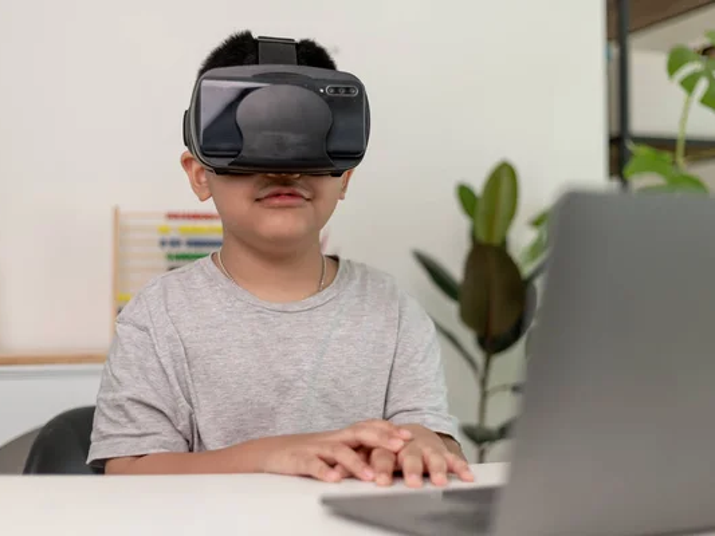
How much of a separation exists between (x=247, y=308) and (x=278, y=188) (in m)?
0.19

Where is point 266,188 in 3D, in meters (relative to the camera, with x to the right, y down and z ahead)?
(-0.12, -0.10, 1.12)

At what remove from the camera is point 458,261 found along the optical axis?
2899mm

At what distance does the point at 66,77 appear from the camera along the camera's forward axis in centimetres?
253

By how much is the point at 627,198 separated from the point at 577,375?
82mm

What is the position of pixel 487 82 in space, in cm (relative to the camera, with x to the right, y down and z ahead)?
(44, -63, 293)

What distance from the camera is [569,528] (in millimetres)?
429

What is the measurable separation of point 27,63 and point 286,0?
31.4 inches

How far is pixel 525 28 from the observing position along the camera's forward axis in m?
2.98

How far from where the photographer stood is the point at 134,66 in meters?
2.58

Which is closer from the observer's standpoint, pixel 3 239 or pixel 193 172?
pixel 193 172

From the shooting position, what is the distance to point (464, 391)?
114 inches

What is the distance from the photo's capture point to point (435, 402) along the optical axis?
122cm

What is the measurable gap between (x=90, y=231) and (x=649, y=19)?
2.24m

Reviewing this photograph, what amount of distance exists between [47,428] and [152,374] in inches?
6.9

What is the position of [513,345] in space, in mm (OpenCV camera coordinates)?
(493, 244, 2729)

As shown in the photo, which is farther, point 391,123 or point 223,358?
point 391,123

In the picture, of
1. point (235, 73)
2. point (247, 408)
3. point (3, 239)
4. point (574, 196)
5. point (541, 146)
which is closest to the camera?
point (574, 196)

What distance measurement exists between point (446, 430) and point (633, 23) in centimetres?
270

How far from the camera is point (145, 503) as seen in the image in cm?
61

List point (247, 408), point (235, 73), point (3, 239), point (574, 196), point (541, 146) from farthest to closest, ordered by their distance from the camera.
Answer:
1. point (541, 146)
2. point (3, 239)
3. point (247, 408)
4. point (235, 73)
5. point (574, 196)

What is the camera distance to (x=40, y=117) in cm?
252

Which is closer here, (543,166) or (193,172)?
(193,172)
